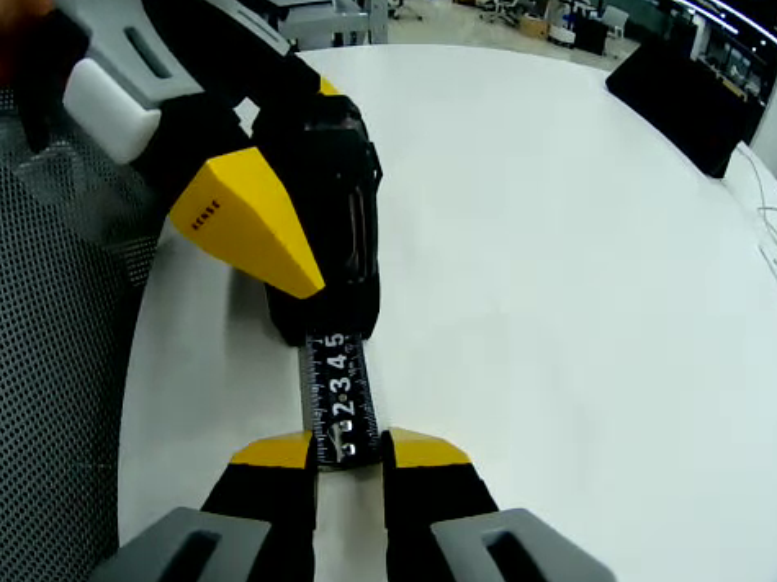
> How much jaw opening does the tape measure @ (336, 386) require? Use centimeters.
~2.3 centimeters
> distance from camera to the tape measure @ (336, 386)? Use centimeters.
~12.7 centimeters
